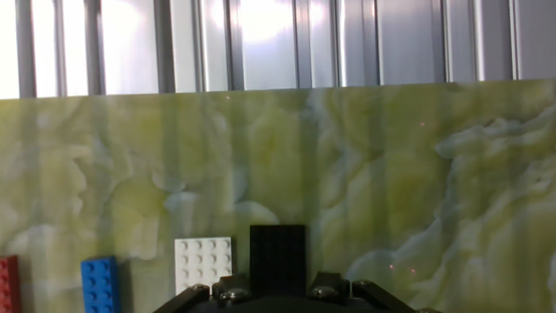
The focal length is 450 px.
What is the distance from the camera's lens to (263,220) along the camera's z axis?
263mm

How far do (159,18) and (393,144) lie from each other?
0.15m

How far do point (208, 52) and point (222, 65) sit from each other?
11mm

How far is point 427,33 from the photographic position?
262 millimetres

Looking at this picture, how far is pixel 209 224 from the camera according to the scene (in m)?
0.26

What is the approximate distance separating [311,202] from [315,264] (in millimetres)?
36

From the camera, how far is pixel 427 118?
0.856ft

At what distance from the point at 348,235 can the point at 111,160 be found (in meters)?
0.14

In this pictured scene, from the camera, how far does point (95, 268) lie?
254mm

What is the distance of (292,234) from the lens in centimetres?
26.0

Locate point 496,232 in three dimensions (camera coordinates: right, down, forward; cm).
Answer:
(12.7, 4.4, 26.1)

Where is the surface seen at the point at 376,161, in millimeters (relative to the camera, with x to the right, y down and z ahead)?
(57, 3, 262)

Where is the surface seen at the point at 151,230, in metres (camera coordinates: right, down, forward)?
(-0.073, 0.043, 0.264)

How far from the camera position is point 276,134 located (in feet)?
0.86

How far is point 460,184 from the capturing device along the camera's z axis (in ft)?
0.86

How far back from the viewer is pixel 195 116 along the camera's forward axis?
263mm

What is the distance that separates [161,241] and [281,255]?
7.0 cm

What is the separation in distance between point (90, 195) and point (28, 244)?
0.04 m
